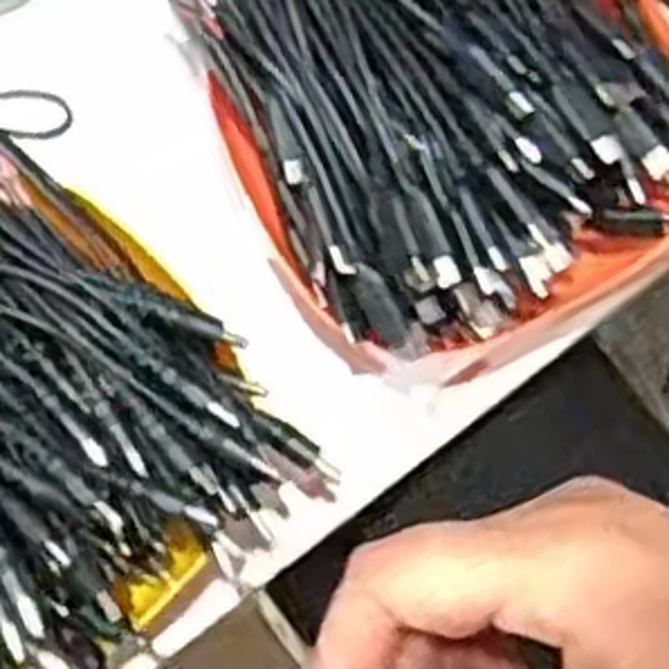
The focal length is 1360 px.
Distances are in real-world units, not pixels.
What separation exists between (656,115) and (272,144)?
0.113 metres

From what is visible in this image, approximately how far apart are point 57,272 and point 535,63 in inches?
5.76

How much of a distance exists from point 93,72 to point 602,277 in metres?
0.179

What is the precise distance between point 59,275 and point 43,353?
2.3cm

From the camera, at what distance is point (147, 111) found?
17.44 inches

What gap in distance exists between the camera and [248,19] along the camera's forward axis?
0.381 m

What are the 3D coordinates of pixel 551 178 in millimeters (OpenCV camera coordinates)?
(59, -43, 375)

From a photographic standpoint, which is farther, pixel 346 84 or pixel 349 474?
pixel 349 474

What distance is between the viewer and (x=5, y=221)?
14.96 inches

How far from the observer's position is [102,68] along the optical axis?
44.8 centimetres

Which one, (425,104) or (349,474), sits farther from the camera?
(349,474)

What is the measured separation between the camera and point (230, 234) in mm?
432

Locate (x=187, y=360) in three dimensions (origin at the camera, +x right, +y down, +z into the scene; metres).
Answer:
(-0.041, 0.007, 0.375)

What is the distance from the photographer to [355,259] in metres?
0.378

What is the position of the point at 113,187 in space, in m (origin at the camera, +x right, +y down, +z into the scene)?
(-0.071, -0.047, 0.436)

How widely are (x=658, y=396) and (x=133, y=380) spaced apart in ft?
1.556

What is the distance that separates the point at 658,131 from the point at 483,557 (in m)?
0.166

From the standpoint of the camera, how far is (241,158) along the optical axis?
1.346 ft

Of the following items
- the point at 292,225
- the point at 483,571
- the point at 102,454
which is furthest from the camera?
the point at 292,225

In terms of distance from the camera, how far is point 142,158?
1.437ft

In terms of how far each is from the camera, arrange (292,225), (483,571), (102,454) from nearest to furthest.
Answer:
(483,571) < (102,454) < (292,225)

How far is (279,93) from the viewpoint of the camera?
0.386 m
